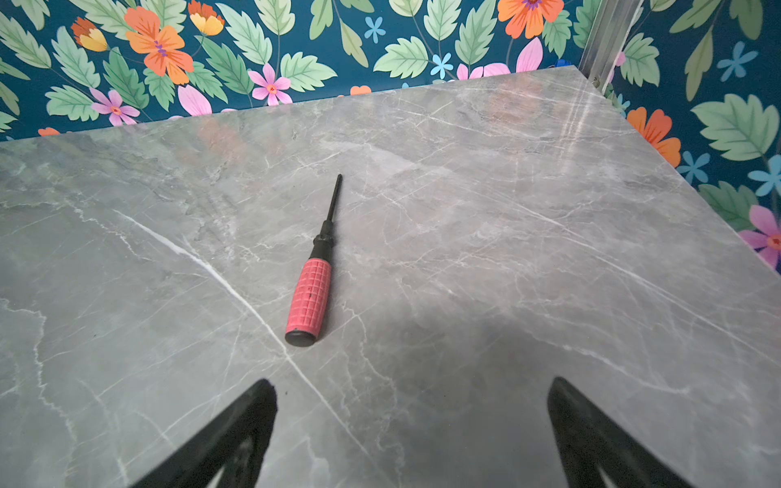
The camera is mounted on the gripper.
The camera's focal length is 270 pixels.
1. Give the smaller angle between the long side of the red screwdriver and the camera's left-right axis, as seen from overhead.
88 deg
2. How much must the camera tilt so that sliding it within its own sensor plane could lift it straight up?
52 deg
